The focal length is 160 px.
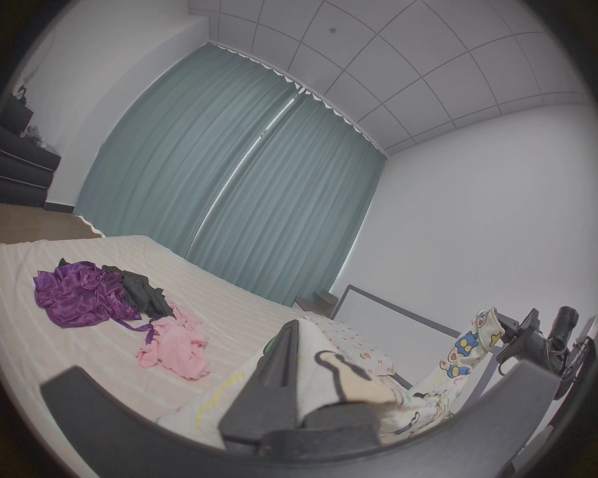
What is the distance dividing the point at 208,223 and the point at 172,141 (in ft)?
3.28

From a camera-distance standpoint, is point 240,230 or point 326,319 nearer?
point 326,319

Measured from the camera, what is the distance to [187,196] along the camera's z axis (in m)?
1.38

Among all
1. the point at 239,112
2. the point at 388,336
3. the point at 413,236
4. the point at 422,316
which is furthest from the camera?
the point at 239,112

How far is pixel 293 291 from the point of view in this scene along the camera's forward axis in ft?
5.97

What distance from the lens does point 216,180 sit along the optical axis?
4.799 ft

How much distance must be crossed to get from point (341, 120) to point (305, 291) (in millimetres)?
2353

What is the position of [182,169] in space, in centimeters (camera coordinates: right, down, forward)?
(-117.1, -70.9, 134.1)

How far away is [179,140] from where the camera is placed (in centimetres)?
129.7

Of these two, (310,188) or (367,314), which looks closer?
(367,314)

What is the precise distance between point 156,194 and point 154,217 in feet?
0.78

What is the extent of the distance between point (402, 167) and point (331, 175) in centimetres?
99.7

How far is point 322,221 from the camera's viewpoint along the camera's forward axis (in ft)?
6.17

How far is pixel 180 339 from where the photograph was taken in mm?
343

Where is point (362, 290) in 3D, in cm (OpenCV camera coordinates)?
(64.0, 51.3, 148.5)

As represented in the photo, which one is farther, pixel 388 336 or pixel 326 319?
pixel 326 319

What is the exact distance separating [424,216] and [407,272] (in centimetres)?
54.4

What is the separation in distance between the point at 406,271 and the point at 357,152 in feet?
5.59

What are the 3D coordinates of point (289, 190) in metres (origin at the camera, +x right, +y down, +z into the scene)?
(-0.088, -0.533, 1.721)

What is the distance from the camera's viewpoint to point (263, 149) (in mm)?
1596

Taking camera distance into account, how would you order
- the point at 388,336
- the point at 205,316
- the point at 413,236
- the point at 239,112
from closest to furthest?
the point at 205,316, the point at 388,336, the point at 413,236, the point at 239,112

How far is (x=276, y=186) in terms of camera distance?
1.67 meters

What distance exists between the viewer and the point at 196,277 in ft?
3.26
